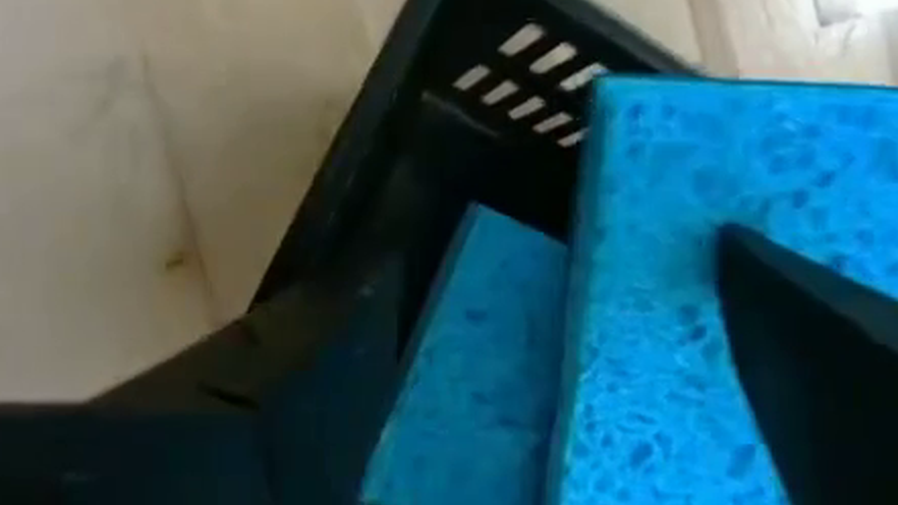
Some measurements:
Prompt: How far does the blue sponge seen at (817, 161) lie from the point of view of this shot, in millimeters? Format: JSON
Response: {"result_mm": 99}

Prompt: What left-right and up-down translation of the end effector aligns it with the blue sponge seen at (817, 161), leaving depth alone, in millimeters? Format: JSON Use signs: + is right and up.
Response: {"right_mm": 35, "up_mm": 21}

